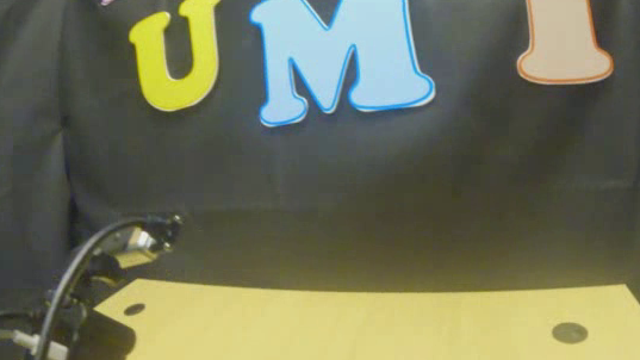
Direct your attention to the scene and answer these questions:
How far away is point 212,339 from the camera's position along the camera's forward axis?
59.0 cm

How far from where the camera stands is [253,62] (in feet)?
2.388

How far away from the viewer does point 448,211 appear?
1.965ft

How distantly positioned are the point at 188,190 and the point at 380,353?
0.595m

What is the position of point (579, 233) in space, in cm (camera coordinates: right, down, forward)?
(41.2, 8.7, 50.5)

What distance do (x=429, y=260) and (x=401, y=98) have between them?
319 mm

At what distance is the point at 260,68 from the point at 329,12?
181 mm

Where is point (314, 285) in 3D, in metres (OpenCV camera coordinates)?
(-0.018, 0.244, 0.766)

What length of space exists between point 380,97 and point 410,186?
17.5 cm

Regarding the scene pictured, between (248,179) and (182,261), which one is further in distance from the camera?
(182,261)

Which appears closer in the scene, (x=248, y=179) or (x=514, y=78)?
(x=514, y=78)

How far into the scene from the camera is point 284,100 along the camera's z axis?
0.708 m

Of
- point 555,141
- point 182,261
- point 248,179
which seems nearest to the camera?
point 555,141

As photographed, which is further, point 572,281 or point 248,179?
point 248,179

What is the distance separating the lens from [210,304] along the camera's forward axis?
726 mm

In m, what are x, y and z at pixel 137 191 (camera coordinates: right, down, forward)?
(-0.488, 0.016, 0.936)

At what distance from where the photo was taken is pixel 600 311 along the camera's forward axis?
1.450 ft

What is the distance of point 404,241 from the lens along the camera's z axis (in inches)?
25.54

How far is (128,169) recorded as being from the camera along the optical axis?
0.937 m

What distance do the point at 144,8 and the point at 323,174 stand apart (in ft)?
2.376

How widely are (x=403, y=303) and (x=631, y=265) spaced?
0.411 meters

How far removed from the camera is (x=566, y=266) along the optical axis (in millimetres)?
526

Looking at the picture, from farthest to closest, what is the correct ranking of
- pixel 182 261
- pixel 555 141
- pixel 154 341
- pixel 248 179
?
pixel 182 261 → pixel 248 179 → pixel 154 341 → pixel 555 141
